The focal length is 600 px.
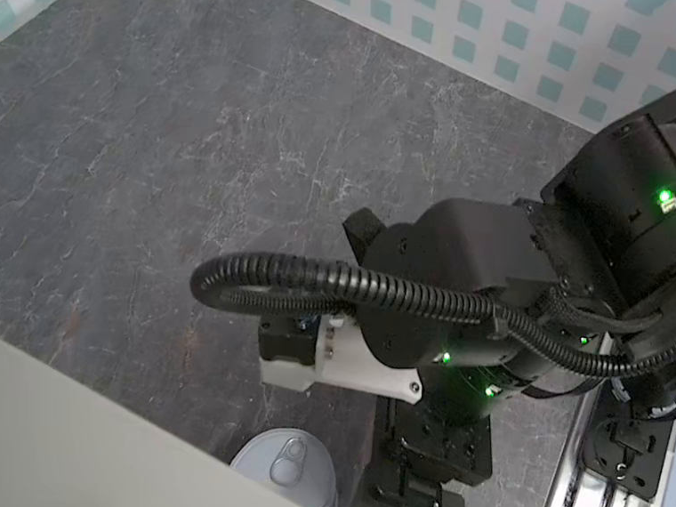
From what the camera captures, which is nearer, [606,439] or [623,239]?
[623,239]

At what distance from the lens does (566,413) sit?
1.646 ft

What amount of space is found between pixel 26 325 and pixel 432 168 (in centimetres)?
40.1

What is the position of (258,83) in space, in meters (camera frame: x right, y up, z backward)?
(-0.081, 0.178, -0.710)

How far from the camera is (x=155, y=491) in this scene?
0.14 metres

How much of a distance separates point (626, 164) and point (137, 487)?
0.690 ft

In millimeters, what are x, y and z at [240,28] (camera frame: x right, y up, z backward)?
(-106, 248, -757)

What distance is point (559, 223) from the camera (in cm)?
25.0

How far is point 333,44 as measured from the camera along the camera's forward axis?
0.75 m

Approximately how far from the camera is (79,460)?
148mm

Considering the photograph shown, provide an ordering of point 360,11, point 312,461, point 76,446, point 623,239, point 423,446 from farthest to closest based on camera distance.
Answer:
point 360,11, point 312,461, point 423,446, point 623,239, point 76,446

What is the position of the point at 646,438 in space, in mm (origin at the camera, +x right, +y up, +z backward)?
(269, -151, -474)

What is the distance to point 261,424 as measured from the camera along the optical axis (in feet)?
1.66

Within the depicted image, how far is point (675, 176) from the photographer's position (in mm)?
226

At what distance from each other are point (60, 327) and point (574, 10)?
23.18 inches

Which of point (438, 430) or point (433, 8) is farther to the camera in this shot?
point (433, 8)

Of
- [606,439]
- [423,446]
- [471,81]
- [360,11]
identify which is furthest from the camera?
[360,11]

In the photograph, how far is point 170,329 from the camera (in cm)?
55.6

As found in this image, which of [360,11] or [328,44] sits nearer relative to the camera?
[328,44]

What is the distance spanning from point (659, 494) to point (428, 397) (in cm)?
28.6

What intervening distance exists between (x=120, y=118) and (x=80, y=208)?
4.32 inches

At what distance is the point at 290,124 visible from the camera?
0.68 m

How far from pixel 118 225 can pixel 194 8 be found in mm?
300
